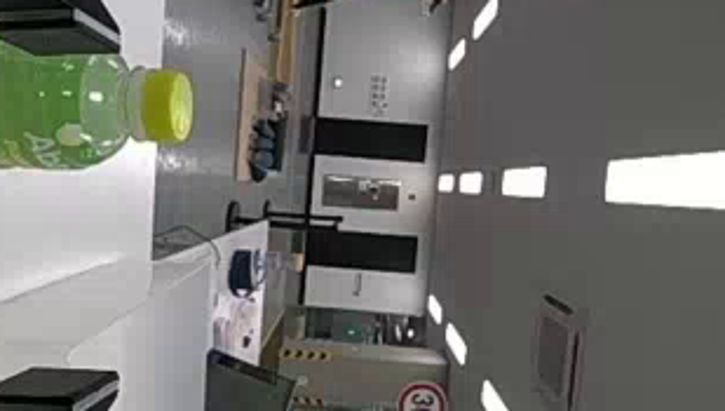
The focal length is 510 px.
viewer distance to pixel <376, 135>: 7.77 m
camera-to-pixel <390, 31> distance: 7.90 m
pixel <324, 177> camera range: 7.54 m
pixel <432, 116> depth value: 8.20 m
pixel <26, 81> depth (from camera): 0.19 m
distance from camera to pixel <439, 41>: 8.32 m
